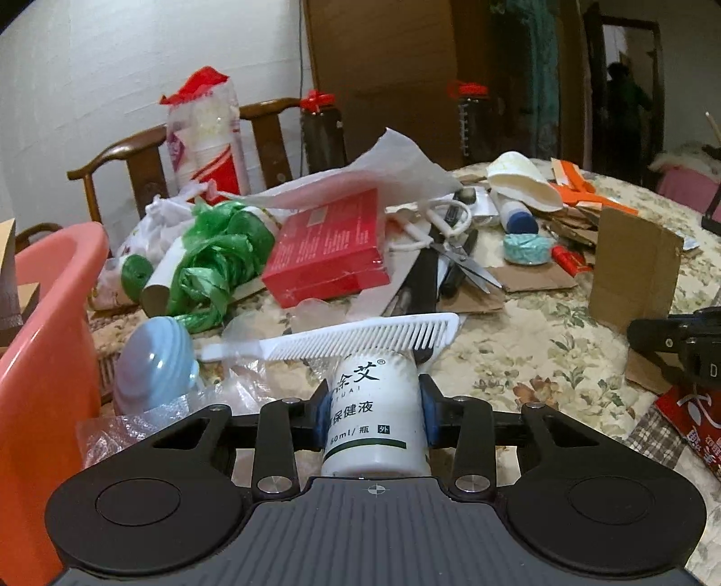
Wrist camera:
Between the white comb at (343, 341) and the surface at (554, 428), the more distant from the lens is the white comb at (343, 341).
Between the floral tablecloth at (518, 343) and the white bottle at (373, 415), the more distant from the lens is the floral tablecloth.
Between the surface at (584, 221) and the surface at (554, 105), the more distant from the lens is the surface at (554, 105).
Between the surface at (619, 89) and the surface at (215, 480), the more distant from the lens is the surface at (619, 89).
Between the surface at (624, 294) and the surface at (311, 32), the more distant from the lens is the surface at (311, 32).
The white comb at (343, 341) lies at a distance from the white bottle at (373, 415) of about 52 mm.
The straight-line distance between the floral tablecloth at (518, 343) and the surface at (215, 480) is 182 mm.
